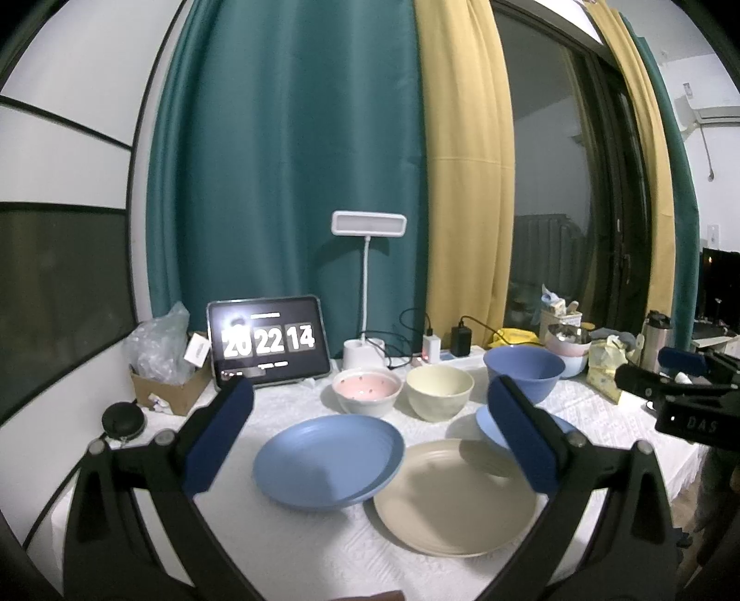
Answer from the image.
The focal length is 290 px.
Q1. What is the depth value of point 195,145, in millimeters? Reply in plain English.
A1. From the viewpoint of this photo, point 195,145 is 477 millimetres away.

Q2. What is the depth value of point 292,325, in millimeters? Reply in plain English.
A2. From the viewpoint of this photo, point 292,325 is 585 millimetres away.

Q3. What is the depth value of point 362,351, in millimeters? Reply in plain English.
A3. From the viewpoint of this photo, point 362,351 is 600 millimetres away.

Q4. What is the depth value of point 475,107, in millimeters? Reply in plain English.
A4. From the viewpoint of this photo, point 475,107 is 512 millimetres away.

Q5. What is the depth value of point 299,483, in millimeters? Reply in plain English.
A5. From the viewpoint of this photo, point 299,483 is 292 millimetres away.

Q6. What is the depth value of point 397,56, in millimeters? Reply in plain English.
A6. From the viewpoint of this photo, point 397,56 is 527 millimetres away.

